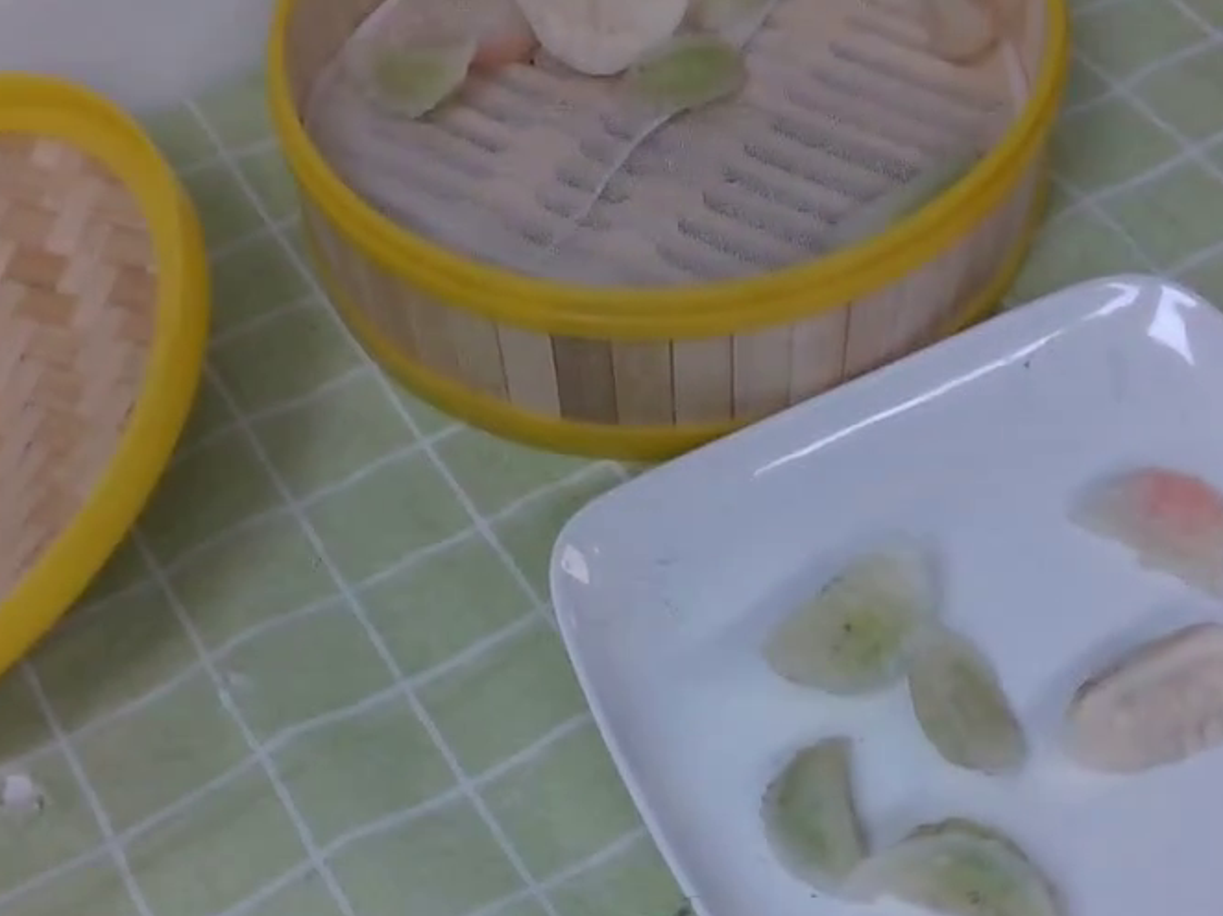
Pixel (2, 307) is 0.04 m above the table.
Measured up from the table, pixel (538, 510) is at 0.00 m.
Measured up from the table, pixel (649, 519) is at 0.02 m.
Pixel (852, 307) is 0.05 m above the table.
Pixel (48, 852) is 0.00 m above the table.
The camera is 0.43 m above the table.
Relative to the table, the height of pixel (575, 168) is 0.03 m.
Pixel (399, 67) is 0.04 m above the table.
